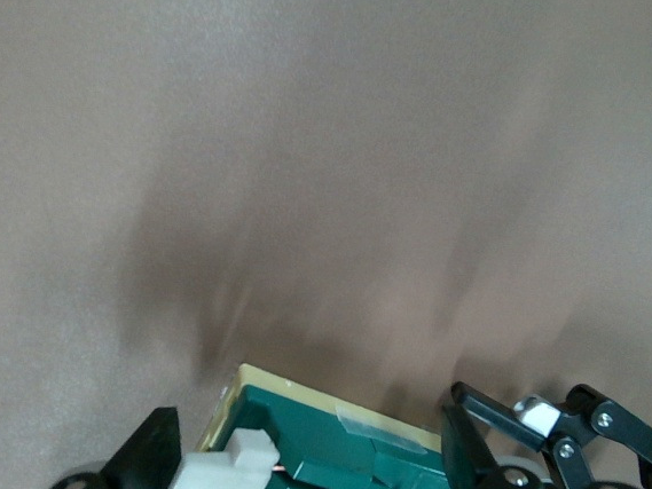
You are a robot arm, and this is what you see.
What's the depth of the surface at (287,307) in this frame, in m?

0.174

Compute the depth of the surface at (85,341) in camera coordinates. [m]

0.161

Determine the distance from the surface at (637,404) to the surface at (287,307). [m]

0.196

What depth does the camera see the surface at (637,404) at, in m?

0.225

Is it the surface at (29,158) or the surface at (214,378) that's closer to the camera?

surface at (29,158)

